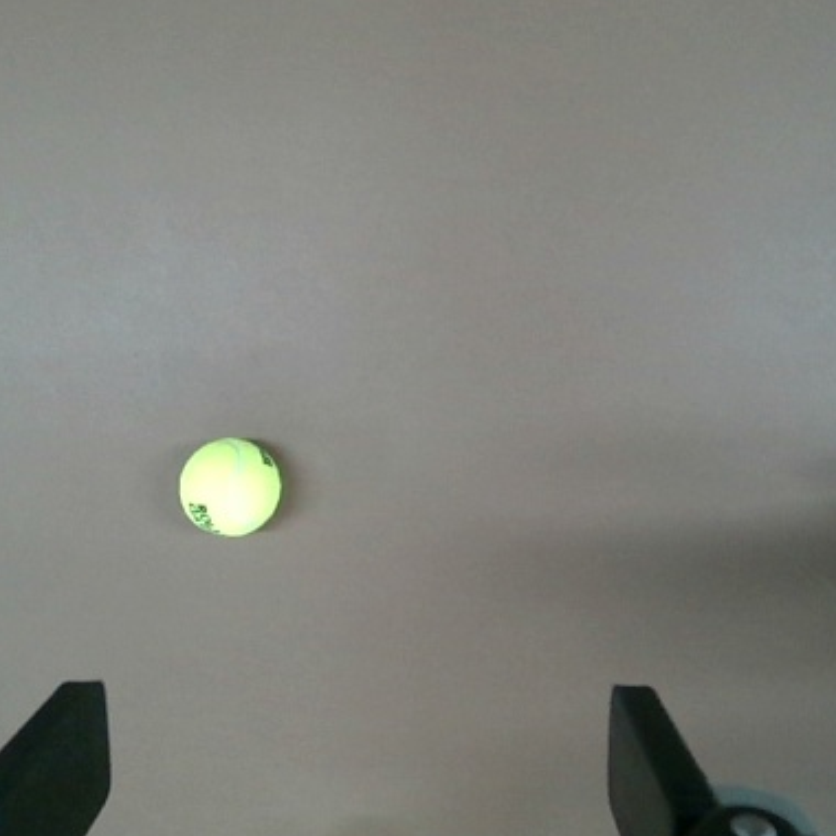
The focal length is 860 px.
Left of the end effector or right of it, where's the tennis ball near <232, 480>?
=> Left
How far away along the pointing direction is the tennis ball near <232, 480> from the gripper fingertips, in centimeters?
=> 40.2 cm
